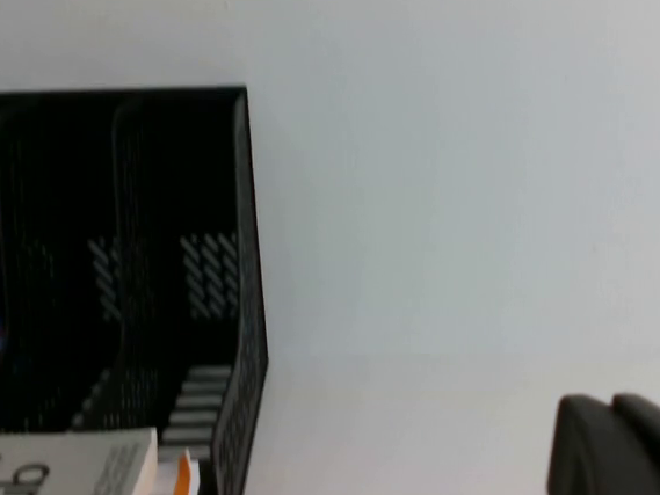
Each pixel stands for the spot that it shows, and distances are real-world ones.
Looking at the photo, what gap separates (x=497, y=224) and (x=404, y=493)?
9.18 inches

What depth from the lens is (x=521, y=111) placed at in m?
0.562

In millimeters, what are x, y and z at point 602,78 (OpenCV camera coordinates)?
(211, -131, 552)

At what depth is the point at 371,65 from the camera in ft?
1.810

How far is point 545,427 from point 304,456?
0.198 meters

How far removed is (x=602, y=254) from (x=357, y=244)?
20.9 centimetres

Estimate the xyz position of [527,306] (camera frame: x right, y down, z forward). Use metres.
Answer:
(0.174, 0.052, 0.622)

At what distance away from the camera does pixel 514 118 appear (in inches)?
22.19

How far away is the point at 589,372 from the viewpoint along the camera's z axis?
25.23 inches

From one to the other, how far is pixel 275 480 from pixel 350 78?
12.30 inches

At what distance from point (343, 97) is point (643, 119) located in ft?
0.777

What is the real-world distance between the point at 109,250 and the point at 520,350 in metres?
0.371

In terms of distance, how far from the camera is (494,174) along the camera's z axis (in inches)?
22.82

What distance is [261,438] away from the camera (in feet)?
1.842

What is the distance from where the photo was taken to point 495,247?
60.2cm

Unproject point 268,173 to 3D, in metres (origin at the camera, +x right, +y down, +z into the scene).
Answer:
(-0.051, -0.061, 0.580)

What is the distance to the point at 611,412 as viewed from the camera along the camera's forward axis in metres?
0.106

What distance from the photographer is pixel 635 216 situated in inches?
23.31
